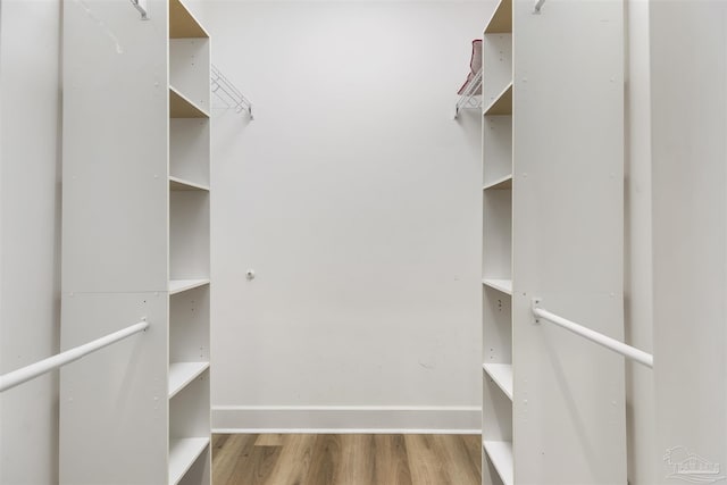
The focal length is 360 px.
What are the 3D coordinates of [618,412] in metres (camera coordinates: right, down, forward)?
(0.85, 0.57, 1.19)

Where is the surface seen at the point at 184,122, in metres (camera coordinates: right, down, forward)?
(-0.83, -0.56, 1.66)

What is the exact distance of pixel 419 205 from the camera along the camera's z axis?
2.21 m

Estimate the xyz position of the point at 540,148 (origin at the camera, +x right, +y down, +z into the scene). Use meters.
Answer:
(0.60, -0.32, 1.21)

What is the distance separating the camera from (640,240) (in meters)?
1.17

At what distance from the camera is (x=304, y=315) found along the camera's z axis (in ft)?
7.27

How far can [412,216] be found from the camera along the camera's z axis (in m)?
2.21

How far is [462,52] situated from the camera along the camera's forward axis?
220 cm

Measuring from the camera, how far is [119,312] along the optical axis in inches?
49.6

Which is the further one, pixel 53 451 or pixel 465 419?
pixel 465 419

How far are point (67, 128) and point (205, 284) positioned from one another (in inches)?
30.1

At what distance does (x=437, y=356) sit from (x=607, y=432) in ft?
3.50

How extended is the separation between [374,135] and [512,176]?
116 centimetres

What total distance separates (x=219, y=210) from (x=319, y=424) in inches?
56.8

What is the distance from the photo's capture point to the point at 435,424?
2158mm

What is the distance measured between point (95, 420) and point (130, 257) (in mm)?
576

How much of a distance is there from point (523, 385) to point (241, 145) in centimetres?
197

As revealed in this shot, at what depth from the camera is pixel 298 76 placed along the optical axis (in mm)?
2217

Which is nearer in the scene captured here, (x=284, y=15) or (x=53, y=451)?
(x=53, y=451)

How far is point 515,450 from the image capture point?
3.92 ft

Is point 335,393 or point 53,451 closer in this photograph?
point 53,451
